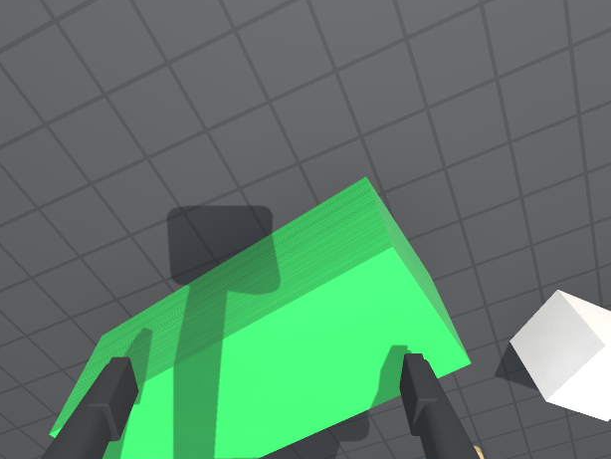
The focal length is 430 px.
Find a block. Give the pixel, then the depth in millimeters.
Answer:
(277, 341), 147 millimeters

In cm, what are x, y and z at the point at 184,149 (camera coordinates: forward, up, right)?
(16.8, 3.1, -4.7)

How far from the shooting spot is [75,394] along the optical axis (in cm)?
18.1

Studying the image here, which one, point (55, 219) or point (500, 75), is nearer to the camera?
point (500, 75)

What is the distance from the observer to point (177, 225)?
0.605ft

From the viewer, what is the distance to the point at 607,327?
195 millimetres

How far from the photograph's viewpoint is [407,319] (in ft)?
0.471

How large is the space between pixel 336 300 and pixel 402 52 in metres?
0.090

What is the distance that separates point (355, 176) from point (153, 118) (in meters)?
0.081

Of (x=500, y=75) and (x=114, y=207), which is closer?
(x=500, y=75)

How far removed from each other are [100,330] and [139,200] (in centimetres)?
7.8

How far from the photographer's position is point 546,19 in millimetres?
148

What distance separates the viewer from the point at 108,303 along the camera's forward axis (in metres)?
0.204

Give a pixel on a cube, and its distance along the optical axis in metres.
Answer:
[576,355], 0.186 metres

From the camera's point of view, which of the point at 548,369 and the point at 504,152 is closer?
the point at 504,152

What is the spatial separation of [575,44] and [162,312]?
19.4 centimetres

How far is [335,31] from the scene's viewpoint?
5.82 inches

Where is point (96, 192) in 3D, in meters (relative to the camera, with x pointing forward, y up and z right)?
(0.176, 0.015, -0.085)

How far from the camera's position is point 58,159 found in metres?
0.168
